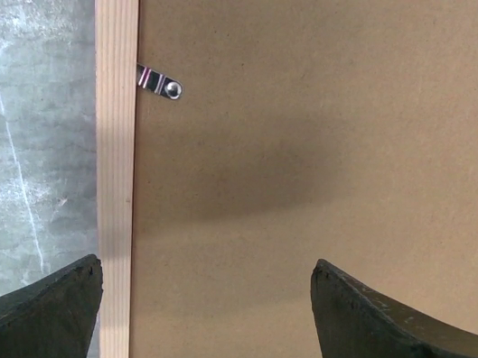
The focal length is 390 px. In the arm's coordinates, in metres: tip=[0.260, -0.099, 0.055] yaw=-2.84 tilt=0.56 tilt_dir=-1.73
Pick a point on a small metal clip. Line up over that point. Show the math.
Small metal clip: pixel (154, 81)
Spot straight below the gripper: (187, 224)
Gap right in the image: about -0.011 m
Gap up in the image: about 0.064 m
Image right, in the arm's axes = (cos(yaw), sin(yaw)) = (cos(-2.84), sin(-2.84)) = (-0.955, -0.297)
Image up, in the arm's axes = (-sin(yaw), cos(yaw)) = (0.297, -0.955)
Move = gap right * image right + gap up * image up = -0.011 * (-0.955, -0.297) + 0.064 * (0.297, -0.955) = (0.030, -0.058) m
Target = tip + move = (0.260, -0.099) + (0.030, -0.058) = (0.290, -0.157) m
Length of the move = sqrt(0.030^2 + (-0.058)^2) = 0.065 m
Lined up before the move (within 0.02 m)? 0.065 >= 0.02, so no
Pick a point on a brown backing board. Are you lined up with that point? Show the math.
Brown backing board: pixel (379, 139)
Spot straight below the gripper: (187, 224)
Gap right in the image: about 0.095 m
Gap up in the image: about 0.037 m
Image right, in the arm's axes = (cos(yaw), sin(yaw)) = (cos(-2.84), sin(-2.84)) = (-0.955, -0.297)
Image up, in the arm's axes = (-sin(yaw), cos(yaw)) = (0.297, -0.955)
Move = gap right * image right + gap up * image up = 0.095 * (-0.955, -0.297) + 0.037 * (0.297, -0.955) = (-0.080, -0.064) m
Target = tip + move = (0.260, -0.099) + (-0.080, -0.064) = (0.180, -0.163) m
Length of the move = sqrt((-0.080)^2 + (-0.064)^2) = 0.102 m
Lined up (within 0.02 m)? 0.102 >= 0.02, so no
